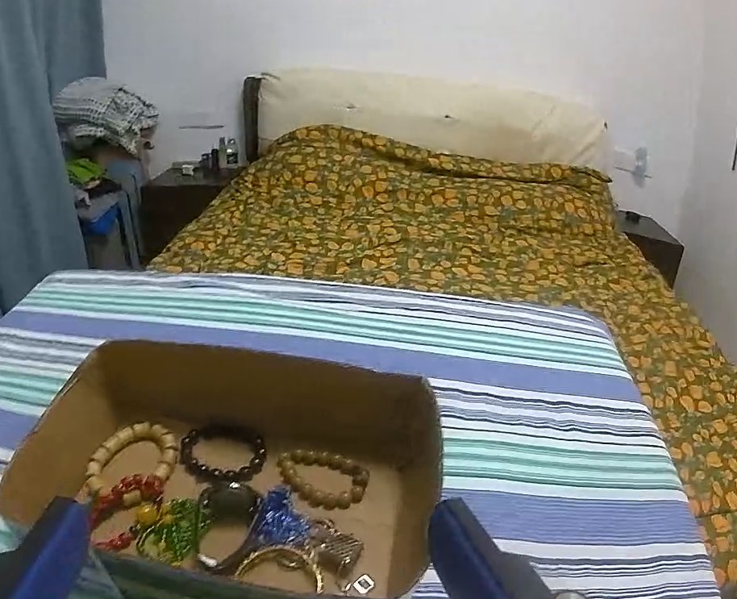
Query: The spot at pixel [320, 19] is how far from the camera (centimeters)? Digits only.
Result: 207.2
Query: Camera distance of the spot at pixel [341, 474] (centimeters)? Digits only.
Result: 40.7
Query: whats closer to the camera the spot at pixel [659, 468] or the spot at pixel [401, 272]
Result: spot at pixel [659, 468]
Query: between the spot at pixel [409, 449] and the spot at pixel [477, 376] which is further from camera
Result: spot at pixel [477, 376]
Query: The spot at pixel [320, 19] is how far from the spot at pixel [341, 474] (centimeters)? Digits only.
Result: 222.5
